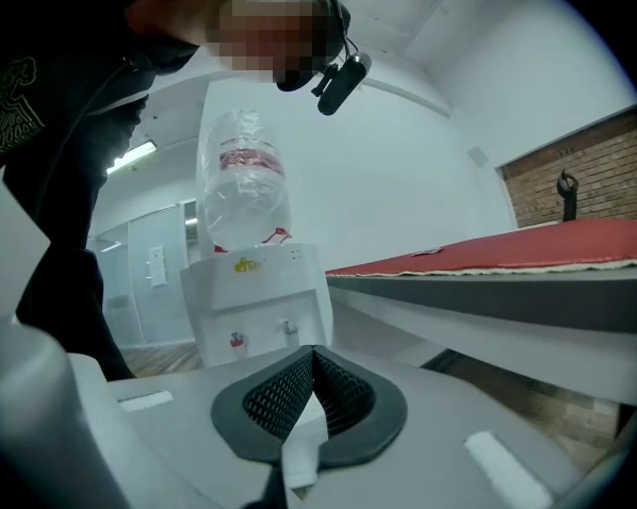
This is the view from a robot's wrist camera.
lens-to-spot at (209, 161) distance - 34 centimeters
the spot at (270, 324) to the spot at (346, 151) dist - 82 centimeters
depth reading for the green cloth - green cloth not found
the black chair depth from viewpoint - no black chair in this image
